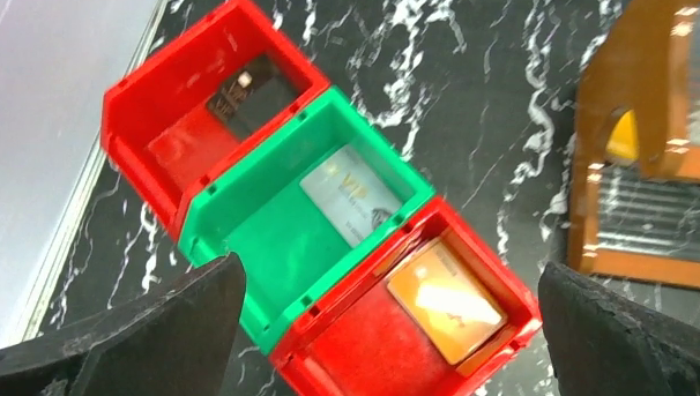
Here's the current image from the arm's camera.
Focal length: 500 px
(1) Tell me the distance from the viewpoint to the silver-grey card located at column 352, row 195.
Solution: 0.450 meters
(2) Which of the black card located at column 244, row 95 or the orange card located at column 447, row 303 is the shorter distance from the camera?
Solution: the orange card
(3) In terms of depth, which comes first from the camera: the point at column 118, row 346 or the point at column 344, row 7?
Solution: the point at column 118, row 346
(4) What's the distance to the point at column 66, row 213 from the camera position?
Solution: 0.484 meters
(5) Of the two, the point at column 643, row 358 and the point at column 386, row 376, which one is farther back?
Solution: the point at column 386, row 376
